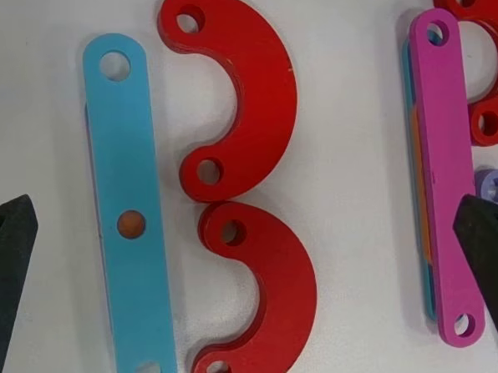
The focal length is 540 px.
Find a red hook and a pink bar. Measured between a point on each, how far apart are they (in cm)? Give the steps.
Red hook: at (233, 37), depth: about 18.4 cm
Pink bar: at (434, 58), depth: about 20.0 cm
Offset across the image: about 7.6 cm
Depth offset = 20.0 - 18.4 = 1.6 cm
Total distance = sqrt(offset across the image^2 + depth offset^2) = sqrt(7.6^2 + 1.6^2) = 7.8 cm
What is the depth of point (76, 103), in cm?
17.9
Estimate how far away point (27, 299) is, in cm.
17.9
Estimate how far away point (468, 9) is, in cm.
20.7
